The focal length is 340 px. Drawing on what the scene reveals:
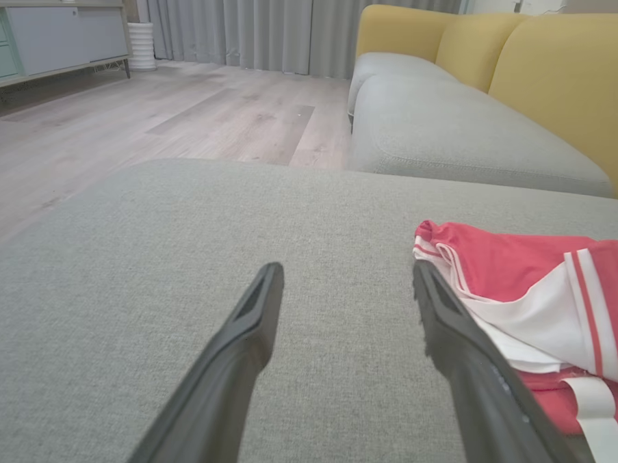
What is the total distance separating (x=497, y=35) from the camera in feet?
4.87

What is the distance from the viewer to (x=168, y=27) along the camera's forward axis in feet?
11.65

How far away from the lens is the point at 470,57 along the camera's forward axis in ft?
5.73

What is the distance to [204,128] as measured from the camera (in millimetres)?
1811

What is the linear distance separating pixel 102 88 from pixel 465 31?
2424 mm

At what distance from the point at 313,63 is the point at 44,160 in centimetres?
282.9

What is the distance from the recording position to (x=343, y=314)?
9.54 inches

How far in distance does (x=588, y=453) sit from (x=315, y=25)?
387.5cm

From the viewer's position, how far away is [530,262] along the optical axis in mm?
244

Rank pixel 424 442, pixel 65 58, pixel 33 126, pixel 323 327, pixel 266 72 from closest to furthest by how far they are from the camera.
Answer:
1. pixel 424 442
2. pixel 323 327
3. pixel 33 126
4. pixel 65 58
5. pixel 266 72

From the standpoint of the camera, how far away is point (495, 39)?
4.887 feet

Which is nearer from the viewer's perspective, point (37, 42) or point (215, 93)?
point (37, 42)

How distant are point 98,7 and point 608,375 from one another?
3.11 metres

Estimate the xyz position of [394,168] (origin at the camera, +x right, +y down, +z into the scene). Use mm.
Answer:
(178, -132, 685)

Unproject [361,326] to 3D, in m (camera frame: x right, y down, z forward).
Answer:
(0.038, 0.068, 0.234)

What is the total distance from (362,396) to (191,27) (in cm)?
415.3

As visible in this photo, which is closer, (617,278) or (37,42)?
(617,278)

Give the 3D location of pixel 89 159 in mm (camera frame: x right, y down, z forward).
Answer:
(-867, -288, 1413)

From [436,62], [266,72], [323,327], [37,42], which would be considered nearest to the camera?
[323,327]

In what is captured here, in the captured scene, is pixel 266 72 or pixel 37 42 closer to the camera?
pixel 37 42

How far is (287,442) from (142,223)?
258 millimetres

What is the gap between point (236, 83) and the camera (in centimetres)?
288.4

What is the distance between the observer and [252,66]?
11.927 feet
